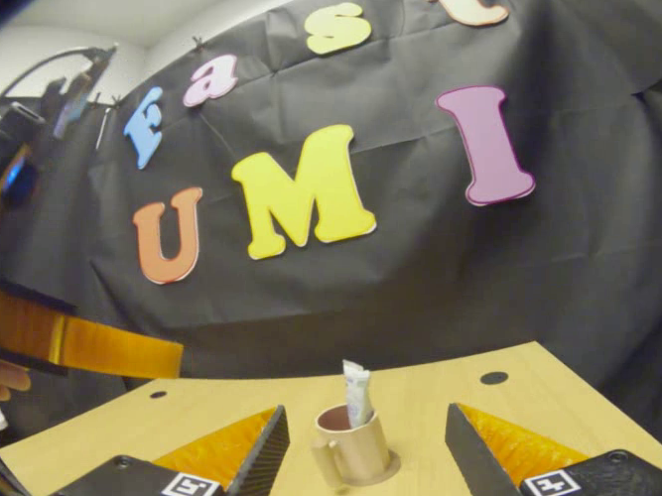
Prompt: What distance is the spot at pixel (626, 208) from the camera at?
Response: 44.7 cm.

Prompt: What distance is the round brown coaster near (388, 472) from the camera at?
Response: 29.9 cm.

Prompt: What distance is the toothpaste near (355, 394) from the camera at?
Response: 28.8 cm.

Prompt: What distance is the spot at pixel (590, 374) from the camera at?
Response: 49.0 cm.

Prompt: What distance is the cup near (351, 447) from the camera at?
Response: 27.3 cm.

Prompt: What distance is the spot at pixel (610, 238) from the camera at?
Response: 47.3 cm.

